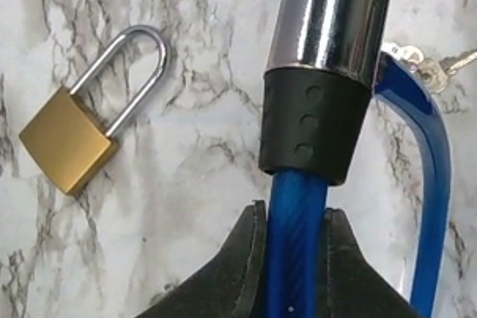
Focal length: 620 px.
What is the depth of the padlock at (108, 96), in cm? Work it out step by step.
Physical size: about 11.4 cm
Edges: (42, 169), (163, 36)
Apparent size = sqrt((163 - 42)^2 + (169 - 36)^2) = 180 px
Distance from the camera = focal length * physical size / apparent size = 620 * 11.4 / 180 = 39.3 cm
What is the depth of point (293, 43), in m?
0.130
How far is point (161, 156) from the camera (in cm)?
38.5
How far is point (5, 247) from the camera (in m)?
0.407
